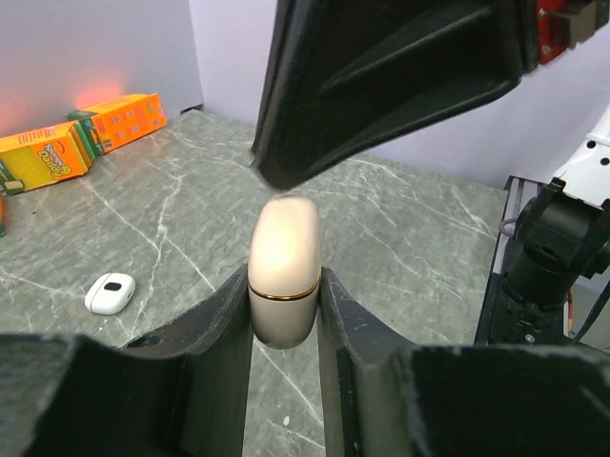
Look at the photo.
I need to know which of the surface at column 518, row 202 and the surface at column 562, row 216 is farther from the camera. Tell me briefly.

The surface at column 518, row 202, it's more distant.

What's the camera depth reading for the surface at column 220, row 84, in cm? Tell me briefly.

Around 87 centimeters.

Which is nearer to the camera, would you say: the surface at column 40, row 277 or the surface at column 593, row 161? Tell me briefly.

The surface at column 593, row 161 is in front.

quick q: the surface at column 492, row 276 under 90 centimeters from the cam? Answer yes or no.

yes

